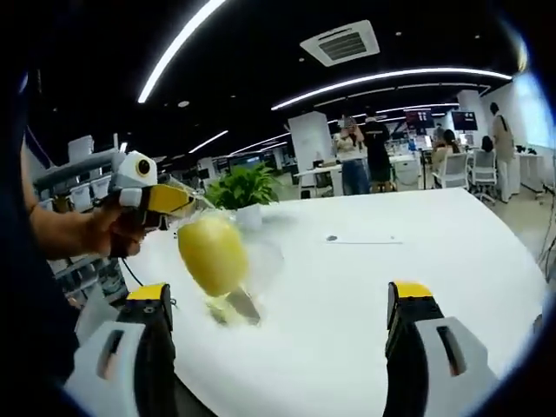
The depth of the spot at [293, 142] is 5.38 m.
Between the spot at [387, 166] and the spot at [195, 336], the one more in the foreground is the spot at [195, 336].
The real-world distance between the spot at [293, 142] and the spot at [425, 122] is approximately 3.91 m.
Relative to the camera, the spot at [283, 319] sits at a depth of 0.32 m.
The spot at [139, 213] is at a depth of 0.17 m.
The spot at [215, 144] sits 5.13 m from the camera.
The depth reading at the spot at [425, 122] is 2.07 m.
